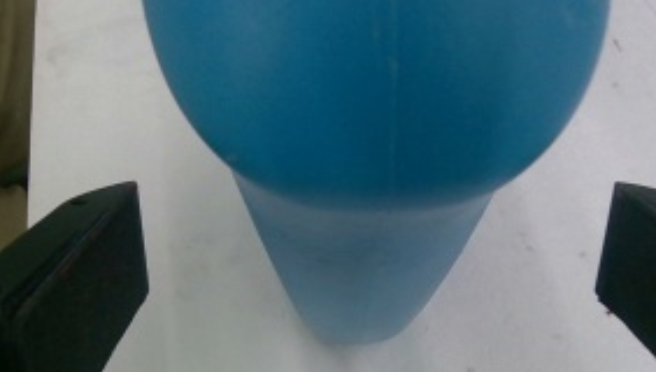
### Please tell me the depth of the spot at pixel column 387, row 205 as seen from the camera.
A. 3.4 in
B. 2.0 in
B.

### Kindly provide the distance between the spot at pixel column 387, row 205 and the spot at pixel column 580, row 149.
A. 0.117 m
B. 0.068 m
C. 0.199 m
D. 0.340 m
C.

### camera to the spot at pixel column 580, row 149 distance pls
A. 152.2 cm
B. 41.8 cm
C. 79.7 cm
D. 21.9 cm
D.

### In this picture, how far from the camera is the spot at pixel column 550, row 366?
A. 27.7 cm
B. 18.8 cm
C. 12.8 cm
B.

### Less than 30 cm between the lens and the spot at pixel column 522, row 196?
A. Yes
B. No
A.

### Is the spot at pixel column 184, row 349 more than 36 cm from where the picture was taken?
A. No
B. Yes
A.

